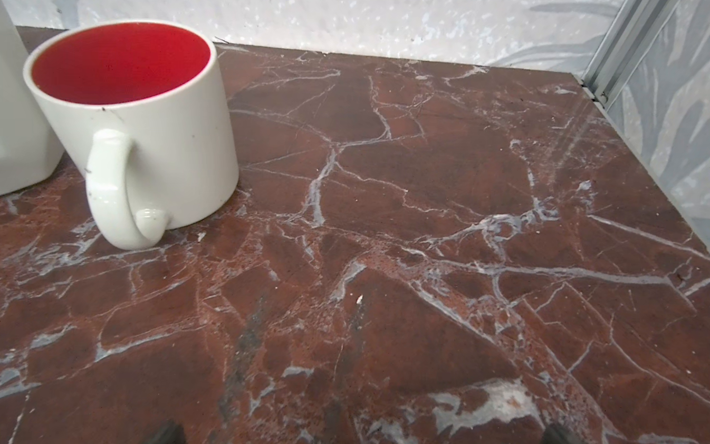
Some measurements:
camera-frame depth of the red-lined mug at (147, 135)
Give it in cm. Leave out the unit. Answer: 16.7
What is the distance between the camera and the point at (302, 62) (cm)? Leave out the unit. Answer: 36.0
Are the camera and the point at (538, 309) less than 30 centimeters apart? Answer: yes
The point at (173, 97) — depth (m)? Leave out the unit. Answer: 0.165
